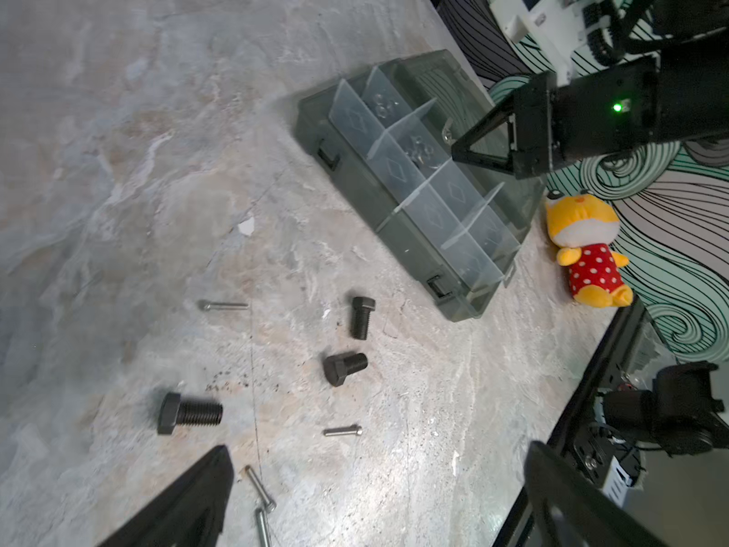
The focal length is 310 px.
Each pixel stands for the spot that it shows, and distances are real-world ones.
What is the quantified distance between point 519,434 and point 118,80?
56.1 centimetres

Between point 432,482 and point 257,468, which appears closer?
point 257,468

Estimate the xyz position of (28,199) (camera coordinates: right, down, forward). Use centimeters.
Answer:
(-25.4, -5.3, 24.8)

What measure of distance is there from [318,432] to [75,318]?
20.3 centimetres

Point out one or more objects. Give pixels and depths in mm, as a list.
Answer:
- yellow plush toy (586, 247): 487 mm

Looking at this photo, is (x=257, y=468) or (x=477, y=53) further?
(x=477, y=53)

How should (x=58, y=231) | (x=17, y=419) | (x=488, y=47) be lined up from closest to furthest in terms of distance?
1. (x=17, y=419)
2. (x=58, y=231)
3. (x=488, y=47)

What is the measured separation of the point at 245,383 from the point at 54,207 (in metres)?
0.196

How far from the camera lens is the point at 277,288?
0.306 m

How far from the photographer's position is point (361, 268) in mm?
355

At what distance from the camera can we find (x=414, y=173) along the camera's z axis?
36.4cm

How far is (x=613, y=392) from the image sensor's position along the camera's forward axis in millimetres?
426

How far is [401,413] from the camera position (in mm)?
315

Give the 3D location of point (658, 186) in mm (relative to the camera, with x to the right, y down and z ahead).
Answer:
(532, -148, 527)

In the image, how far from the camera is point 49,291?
23.5 cm

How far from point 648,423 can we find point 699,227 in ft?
1.200

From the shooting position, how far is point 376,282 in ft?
1.171

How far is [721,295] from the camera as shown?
0.517 metres
